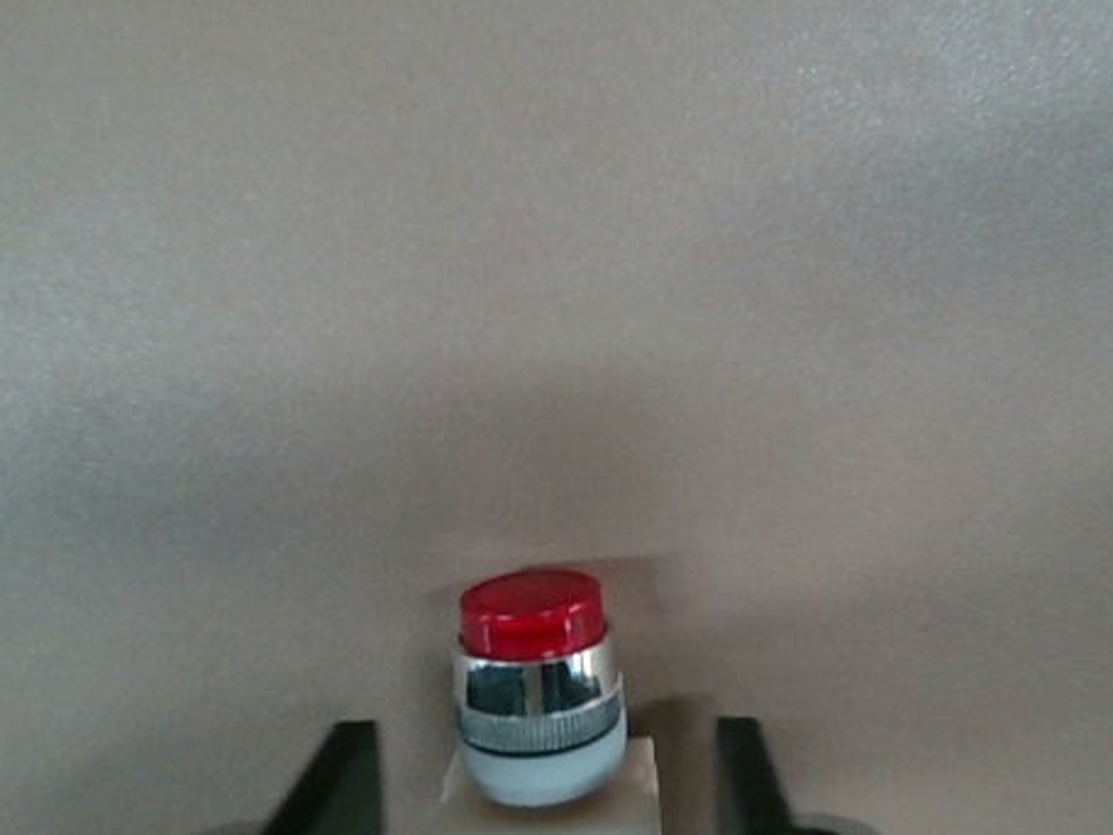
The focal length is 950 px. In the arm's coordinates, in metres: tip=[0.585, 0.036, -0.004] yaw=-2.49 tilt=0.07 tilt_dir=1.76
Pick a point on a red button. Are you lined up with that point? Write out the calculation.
Red button: at (543, 792)
Going straight down, the gripper lands at: (548, 766)
Error right in the image ≈ 0.001 m
Error up in the image ≈ 0.004 m
Image right, in the arm's axes = (cos(yaw), sin(yaw)) = (cos(-2.49), sin(-2.49)) = (-0.795, -0.606)
Image up, in the arm's axes = (-sin(yaw), cos(yaw)) = (0.606, -0.795)
Move = error right × image right + error up × image up = 0.001 × (-0.795, -0.606) + 0.004 × (0.606, -0.795) = (0.002, -0.004) m
Target = tip + move = (0.585, 0.036) + (0.002, -0.004) = (0.587, 0.032) m
Distance to move = √(0.002² + (-0.004)²) = 0.004 m
Lined up (within 0.02 m)? 0.004 < 0.02, so yes
